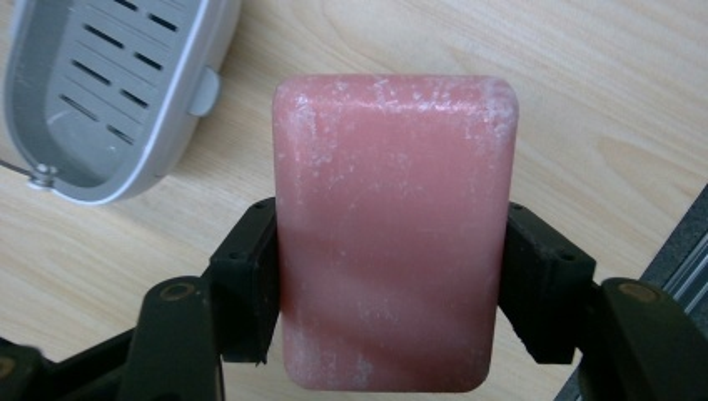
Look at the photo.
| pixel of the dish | [107, 86] |
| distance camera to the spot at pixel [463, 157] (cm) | 6.4 |
